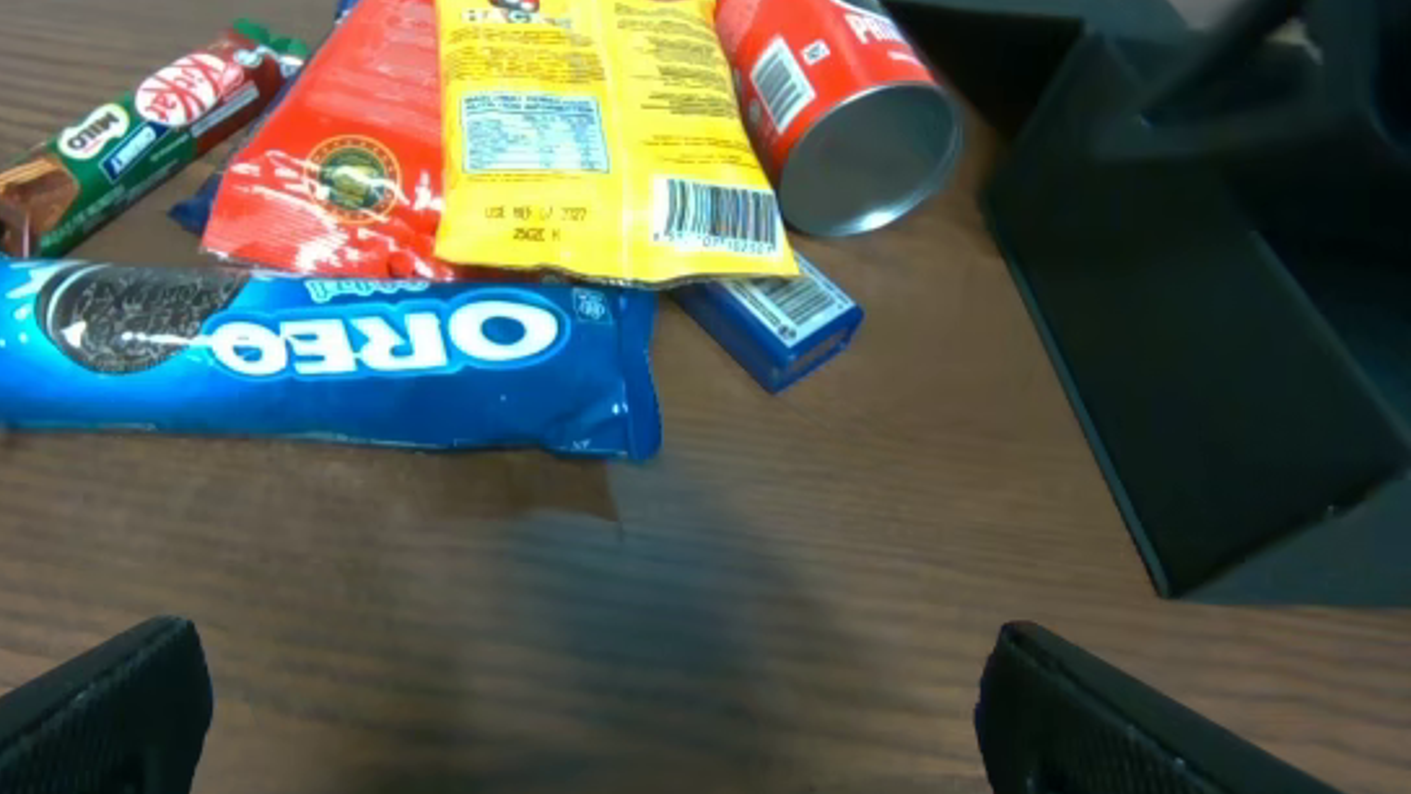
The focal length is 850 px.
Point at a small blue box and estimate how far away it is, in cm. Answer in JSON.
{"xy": [779, 323], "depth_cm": 26.2}
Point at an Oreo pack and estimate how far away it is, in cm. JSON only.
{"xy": [105, 348], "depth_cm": 20.1}
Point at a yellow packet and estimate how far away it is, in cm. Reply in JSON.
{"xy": [608, 185], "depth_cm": 24.4}
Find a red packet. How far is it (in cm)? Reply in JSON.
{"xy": [330, 195], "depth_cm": 25.8}
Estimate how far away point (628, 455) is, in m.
0.233
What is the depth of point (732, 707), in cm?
21.2
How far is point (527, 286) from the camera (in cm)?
23.7
